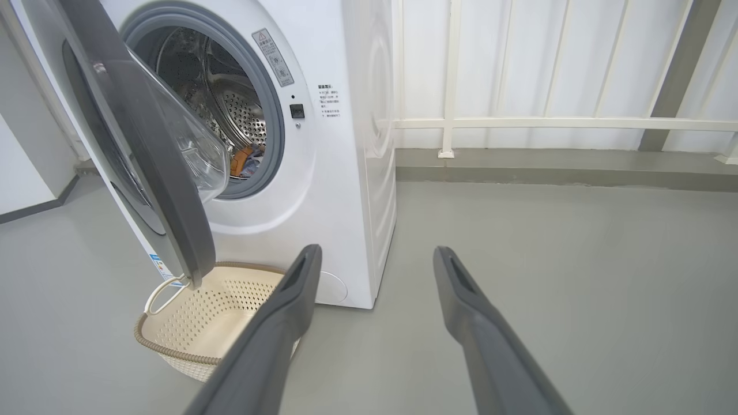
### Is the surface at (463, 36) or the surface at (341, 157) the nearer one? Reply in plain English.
Weighing the surface at (463, 36) against the surface at (341, 157) for camera distance, the nearer is the surface at (341, 157).

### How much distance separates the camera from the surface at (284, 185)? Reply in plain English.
The surface at (284, 185) is at a depth of 51.2 cm.

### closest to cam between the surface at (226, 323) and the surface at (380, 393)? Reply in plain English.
Between the surface at (226, 323) and the surface at (380, 393), the one more in the foreground is the surface at (380, 393).

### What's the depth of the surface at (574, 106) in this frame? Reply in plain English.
Looking through the camera, the surface at (574, 106) is about 104.6 cm away.

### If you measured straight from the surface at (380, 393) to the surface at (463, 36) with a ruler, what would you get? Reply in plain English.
The surface at (463, 36) lies at a distance from the surface at (380, 393) of about 112.5 cm.

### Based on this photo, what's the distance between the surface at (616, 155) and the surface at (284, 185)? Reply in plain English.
In the real scene, the surface at (616, 155) and the surface at (284, 185) are separated by 131.9 cm, point to point.

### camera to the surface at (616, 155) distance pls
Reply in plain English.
By my estimate, the surface at (616, 155) is 112.1 cm from the camera.

